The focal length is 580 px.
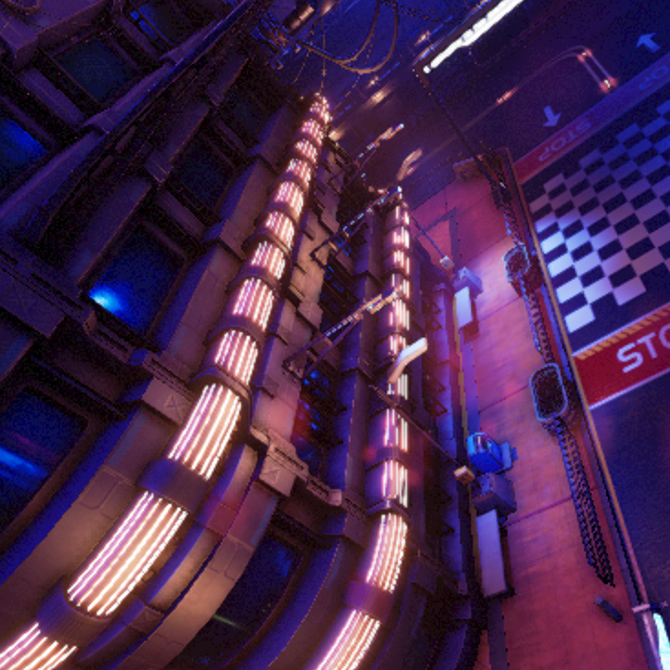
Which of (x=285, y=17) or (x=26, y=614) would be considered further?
(x=285, y=17)

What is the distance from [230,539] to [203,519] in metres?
0.59

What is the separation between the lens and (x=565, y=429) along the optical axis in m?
16.1

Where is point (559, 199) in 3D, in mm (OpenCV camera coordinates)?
(10043, -5853, 25794)

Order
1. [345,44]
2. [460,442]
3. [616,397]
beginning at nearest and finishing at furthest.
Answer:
[616,397] → [460,442] → [345,44]

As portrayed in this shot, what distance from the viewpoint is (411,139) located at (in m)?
47.2

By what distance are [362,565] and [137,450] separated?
16.6ft

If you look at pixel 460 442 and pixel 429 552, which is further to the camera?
pixel 460 442

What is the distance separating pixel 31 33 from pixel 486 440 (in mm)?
13955

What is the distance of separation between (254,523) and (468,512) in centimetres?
846

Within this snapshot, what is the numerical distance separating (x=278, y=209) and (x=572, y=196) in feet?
50.4

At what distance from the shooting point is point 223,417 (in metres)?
10.1

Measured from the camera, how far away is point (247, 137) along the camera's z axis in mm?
20211

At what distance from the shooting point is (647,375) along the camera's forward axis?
15.7 m

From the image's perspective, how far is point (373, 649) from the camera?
1179 centimetres

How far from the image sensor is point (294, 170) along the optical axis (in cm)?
1779

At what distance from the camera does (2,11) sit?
42.1ft

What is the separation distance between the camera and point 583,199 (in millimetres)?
24426

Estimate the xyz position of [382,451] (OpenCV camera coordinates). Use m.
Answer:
(1.18, 2.84, 13.69)

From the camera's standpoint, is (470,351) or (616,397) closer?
(616,397)

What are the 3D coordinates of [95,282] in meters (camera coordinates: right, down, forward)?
(-4.16, -0.81, 11.64)

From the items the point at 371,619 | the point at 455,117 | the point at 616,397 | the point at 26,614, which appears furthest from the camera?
the point at 455,117

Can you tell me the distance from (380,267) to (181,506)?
45.5ft
